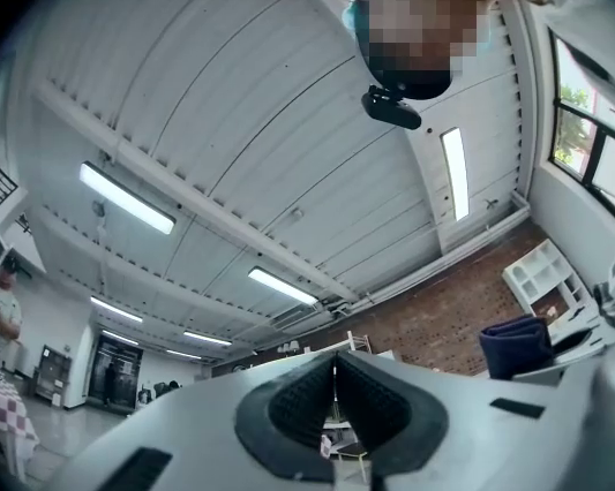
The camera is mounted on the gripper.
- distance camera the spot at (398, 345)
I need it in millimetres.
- Around 2477 millimetres
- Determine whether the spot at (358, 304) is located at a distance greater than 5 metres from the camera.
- No
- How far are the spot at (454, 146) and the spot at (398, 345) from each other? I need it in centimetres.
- Around 301.0 centimetres
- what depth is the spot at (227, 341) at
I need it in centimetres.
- Around 404.6 centimetres
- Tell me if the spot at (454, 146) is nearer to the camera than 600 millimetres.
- No
